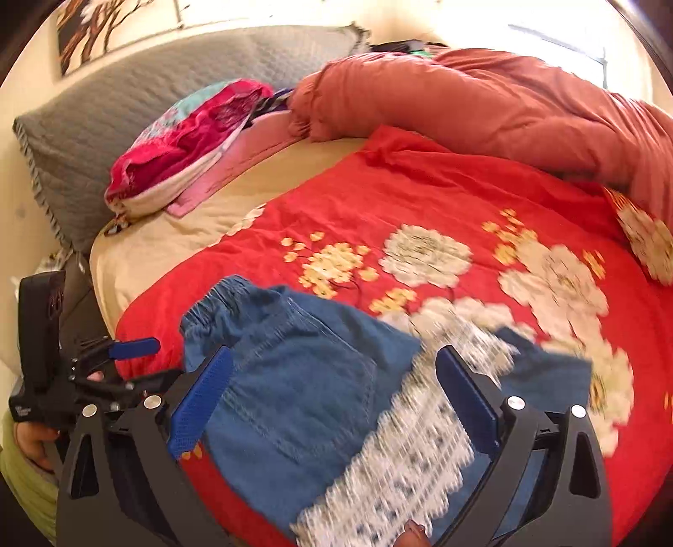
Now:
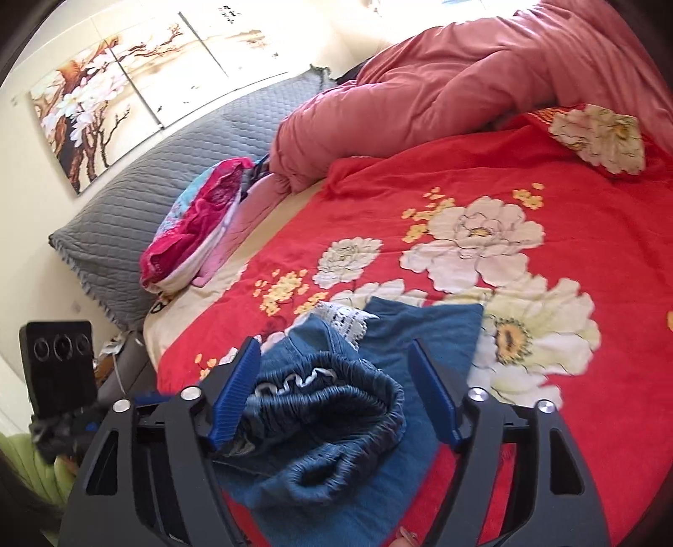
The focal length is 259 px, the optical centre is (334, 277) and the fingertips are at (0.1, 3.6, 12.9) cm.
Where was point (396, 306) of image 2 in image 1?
[524, 341]
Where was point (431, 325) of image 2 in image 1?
[565, 372]
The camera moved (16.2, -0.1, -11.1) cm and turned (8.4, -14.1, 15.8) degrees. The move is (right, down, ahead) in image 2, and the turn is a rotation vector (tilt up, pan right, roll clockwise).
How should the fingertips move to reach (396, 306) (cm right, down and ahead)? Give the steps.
Match in image 1: (524, 341)
Lens distortion: too large to triangulate
Depth ≈ 23.7 cm
Right of the camera ≈ 5.9 cm
Down from the camera ≈ 2.7 cm
Offset = (right, down, depth) - fingertips = (5.9, 2.7, 23.7) - (0.1, 3.6, 12.9) = (5.8, -0.9, 10.8) cm
Would closing now pinch that exact spot? no
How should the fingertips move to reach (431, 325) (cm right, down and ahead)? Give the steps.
Match in image 1: (565, 372)
Lens distortion: too large to triangulate
Depth ≈ 18.6 cm
Right of the camera ≈ 7.4 cm
Down from the camera ≈ 3.7 cm
Offset = (right, down, depth) - fingertips = (7.4, 3.7, 18.6) - (0.1, 3.6, 12.9) = (7.3, 0.1, 5.7) cm
Would closing now pinch that exact spot? no
